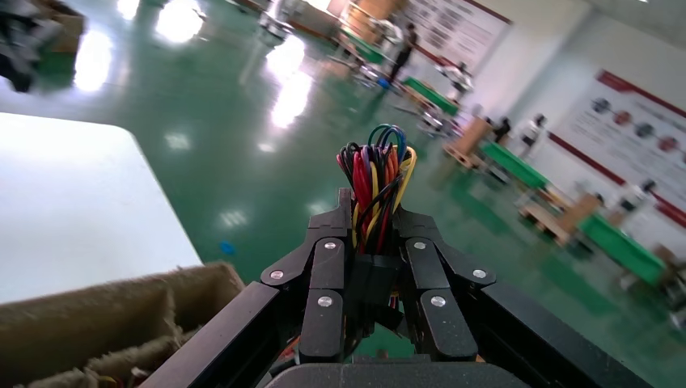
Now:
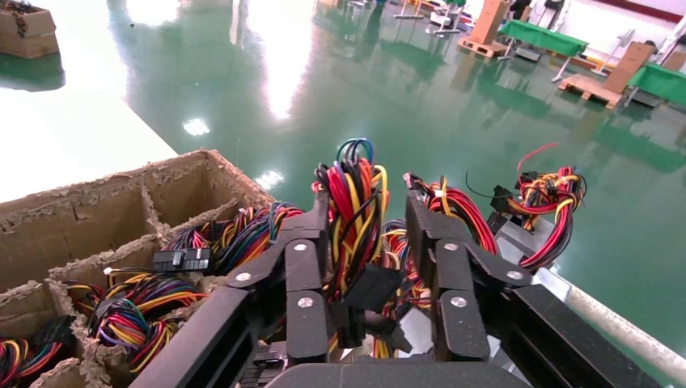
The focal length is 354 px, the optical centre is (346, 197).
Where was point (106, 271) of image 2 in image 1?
[134, 370]
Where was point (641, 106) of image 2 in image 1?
[584, 249]
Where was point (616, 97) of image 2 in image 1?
[564, 234]
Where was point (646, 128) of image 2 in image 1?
[585, 270]
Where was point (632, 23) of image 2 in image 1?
[587, 174]
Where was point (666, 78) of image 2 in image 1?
[608, 232]
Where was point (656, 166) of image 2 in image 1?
[587, 308]
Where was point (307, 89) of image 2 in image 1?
[298, 152]
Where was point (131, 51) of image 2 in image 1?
[146, 70]
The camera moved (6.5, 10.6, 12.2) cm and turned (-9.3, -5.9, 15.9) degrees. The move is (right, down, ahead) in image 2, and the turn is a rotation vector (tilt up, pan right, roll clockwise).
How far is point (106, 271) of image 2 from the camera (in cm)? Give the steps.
In image 1: (134, 370)
Lens distortion: small
Without the rotation = (134, 370) rotated by (9.3, 5.9, -15.9) degrees = (234, 338)
Shift in x = 234 - 106 = 128 px
Pixels from centre = 234 - 346 = -112 px
Depth = (focal length * move right - pixels from centre * move ahead) / shift = (354 * 6.5 - (-112) * 12.2) / 128 = (2301 - (-1366.4)) / 128 = 3667.4 / 128 = 28.7 cm
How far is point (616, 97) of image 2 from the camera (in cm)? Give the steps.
In image 1: (564, 234)
Lens distortion: small
Without the rotation = (564, 234) rotated by (9.3, 5.9, -15.9) degrees = (614, 106)
Shift in y = 106 - 97 = 9 px, too small to triangulate
Estimated depth: about 498.8 cm
